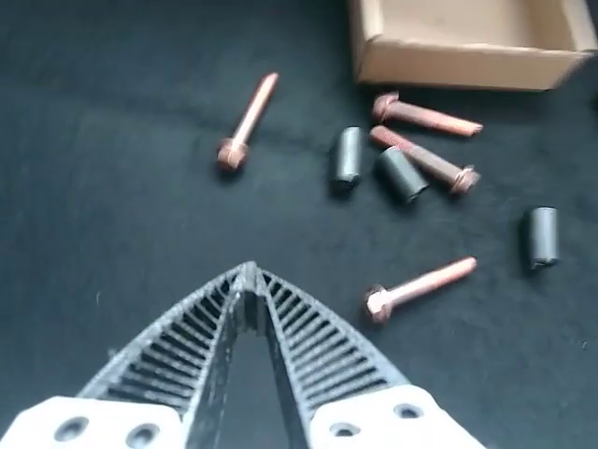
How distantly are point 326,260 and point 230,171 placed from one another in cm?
8.7

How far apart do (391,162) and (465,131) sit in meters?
0.065

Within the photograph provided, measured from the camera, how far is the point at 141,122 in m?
0.292

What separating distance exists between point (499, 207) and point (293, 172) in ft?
0.463

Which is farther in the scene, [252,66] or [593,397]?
[252,66]

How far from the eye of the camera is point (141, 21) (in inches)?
13.06

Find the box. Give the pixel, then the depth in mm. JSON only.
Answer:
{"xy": [468, 61], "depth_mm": 286}

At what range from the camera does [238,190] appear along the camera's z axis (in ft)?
0.906

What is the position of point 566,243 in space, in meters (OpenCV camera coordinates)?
(0.182, 0.017, 0.282)

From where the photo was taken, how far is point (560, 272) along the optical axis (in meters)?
0.272

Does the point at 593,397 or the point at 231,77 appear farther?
the point at 231,77

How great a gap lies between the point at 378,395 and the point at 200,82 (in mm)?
278

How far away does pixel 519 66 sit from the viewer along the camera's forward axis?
0.961 feet

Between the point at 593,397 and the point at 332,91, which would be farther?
the point at 332,91

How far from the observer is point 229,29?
1.106ft

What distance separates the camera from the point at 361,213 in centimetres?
27.7

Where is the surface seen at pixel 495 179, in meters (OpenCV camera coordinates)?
(0.143, -0.028, 0.299)

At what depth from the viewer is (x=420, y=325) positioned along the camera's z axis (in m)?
0.249
